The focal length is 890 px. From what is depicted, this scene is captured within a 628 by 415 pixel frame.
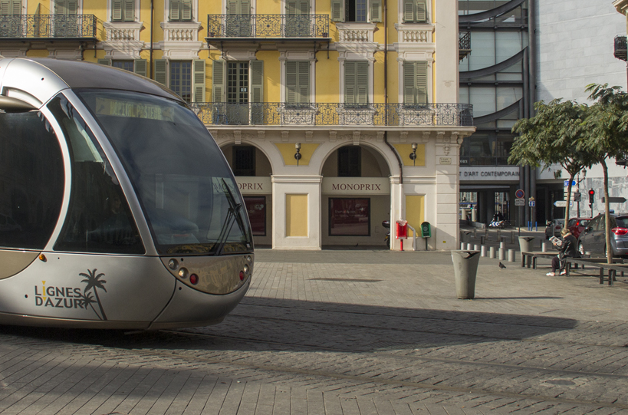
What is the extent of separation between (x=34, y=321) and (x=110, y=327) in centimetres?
88

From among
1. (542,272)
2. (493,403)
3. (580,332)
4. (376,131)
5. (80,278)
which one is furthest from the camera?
(376,131)

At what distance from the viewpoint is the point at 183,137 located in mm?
10129

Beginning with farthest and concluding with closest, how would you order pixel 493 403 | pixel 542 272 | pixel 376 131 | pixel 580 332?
pixel 376 131 > pixel 542 272 > pixel 580 332 > pixel 493 403

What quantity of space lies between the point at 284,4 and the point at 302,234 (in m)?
9.33

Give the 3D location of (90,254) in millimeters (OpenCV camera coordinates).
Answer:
(-2317, 479, 9283)

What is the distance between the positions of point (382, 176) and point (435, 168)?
7.83 ft

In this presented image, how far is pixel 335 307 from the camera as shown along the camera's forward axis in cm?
1505

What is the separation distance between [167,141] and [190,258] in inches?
54.5

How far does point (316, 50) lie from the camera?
35.8m

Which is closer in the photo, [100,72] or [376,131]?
[100,72]

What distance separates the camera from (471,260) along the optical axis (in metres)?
16.5

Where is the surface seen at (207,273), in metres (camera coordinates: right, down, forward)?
(-1.14, 0.70, 9.63)

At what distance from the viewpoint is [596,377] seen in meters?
8.87

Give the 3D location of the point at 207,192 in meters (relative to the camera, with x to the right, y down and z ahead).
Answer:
(-1.18, -0.17, 9.91)

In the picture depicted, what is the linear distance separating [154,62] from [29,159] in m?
26.8

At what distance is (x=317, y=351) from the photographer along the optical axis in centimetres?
1014

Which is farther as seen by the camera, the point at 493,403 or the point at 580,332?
the point at 580,332

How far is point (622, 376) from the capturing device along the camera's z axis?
29.4ft

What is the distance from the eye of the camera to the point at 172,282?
368 inches

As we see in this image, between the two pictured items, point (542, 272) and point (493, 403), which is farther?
point (542, 272)

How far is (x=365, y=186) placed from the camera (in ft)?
121

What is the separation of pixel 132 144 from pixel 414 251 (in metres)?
26.7
